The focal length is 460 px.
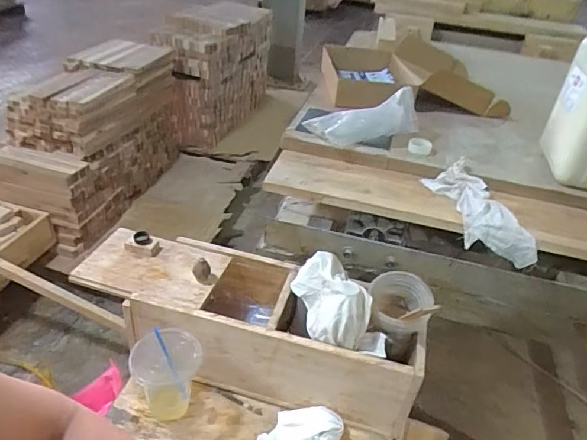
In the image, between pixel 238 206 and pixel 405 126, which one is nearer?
pixel 405 126

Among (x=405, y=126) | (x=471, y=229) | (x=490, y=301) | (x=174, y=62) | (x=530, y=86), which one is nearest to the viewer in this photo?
(x=471, y=229)

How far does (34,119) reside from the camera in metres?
1.514

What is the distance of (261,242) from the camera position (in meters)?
0.938

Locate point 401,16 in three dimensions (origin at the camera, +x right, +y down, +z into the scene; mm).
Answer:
(529, -994, 2223)

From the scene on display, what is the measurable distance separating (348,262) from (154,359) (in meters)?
0.399

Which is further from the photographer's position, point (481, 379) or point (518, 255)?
point (481, 379)

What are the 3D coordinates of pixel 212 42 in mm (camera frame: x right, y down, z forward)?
(-360, -792, 2055)

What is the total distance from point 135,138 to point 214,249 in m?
1.023

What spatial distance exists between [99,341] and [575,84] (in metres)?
1.559

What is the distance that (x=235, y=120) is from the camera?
2.661 m

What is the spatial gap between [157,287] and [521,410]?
133.3 centimetres

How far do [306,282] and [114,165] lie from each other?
3.905 ft

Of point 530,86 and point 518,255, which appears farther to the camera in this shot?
point 530,86

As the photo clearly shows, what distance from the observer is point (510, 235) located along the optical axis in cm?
78.6

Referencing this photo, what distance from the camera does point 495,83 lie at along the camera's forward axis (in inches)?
54.91

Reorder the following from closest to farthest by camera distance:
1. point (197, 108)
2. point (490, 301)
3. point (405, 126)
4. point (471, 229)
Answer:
point (471, 229) < point (490, 301) < point (405, 126) < point (197, 108)

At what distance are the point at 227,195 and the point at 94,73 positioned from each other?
728 mm

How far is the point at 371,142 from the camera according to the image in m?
0.958

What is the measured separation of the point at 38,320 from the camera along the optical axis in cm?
162.7

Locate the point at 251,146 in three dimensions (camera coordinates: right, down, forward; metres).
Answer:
(-0.231, -0.411, 2.558)

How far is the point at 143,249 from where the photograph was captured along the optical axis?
89.3 centimetres

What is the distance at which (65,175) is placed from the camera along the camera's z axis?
60.11 inches
